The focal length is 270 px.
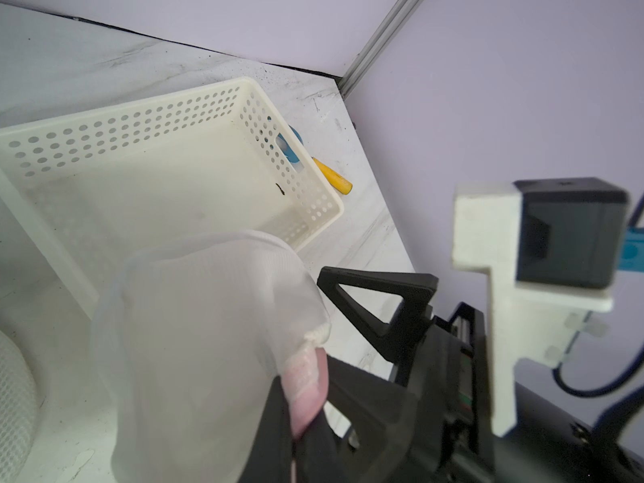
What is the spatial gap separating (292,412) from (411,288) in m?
0.126

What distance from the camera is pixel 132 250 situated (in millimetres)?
312

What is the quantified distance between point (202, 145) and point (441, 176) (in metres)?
0.492

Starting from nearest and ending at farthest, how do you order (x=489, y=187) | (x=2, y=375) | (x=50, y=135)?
(x=489, y=187) → (x=2, y=375) → (x=50, y=135)

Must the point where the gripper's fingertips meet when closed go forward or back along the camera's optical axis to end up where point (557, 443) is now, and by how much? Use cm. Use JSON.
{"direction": "forward", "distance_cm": 3.1}

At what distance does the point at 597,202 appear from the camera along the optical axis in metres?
0.090

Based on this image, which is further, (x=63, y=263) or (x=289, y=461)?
(x=63, y=263)

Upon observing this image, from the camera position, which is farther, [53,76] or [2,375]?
[53,76]

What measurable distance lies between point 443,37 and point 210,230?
0.574 metres

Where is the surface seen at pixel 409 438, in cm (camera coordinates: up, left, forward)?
(-6.4, -3.0, 9.8)

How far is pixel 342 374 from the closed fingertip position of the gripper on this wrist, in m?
0.029

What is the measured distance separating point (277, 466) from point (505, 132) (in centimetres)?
61.5

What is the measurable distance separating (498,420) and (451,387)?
0.019 m

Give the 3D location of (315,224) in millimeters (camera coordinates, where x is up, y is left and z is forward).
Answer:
(28, 14, 474)

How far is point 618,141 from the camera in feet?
1.401

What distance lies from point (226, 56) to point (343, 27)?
0.262 metres

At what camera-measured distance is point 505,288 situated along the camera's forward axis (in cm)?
10.5

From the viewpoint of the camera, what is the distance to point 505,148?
52.4cm

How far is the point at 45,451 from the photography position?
226mm

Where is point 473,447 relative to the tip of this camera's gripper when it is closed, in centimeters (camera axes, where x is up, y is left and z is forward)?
(-2.2, -6.5, 1.2)

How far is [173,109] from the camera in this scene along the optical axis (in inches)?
13.58

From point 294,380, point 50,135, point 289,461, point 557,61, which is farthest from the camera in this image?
point 557,61

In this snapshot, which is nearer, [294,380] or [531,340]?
[294,380]

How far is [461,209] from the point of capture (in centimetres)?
10.3

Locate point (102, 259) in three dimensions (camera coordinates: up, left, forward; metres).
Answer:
(-0.019, 0.254, 0.292)

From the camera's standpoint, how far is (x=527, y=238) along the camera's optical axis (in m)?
0.099

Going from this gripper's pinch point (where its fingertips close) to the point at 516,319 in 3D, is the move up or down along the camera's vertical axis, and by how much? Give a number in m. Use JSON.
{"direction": "up", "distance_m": 0.022}
